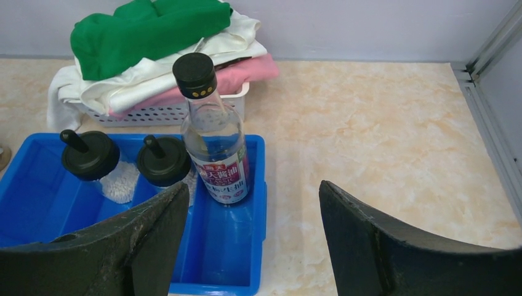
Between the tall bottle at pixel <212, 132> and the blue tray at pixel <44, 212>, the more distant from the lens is the blue tray.
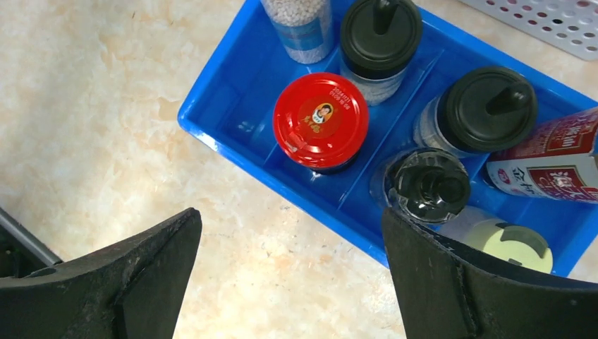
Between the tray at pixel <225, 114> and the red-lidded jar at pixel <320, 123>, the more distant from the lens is the tray.
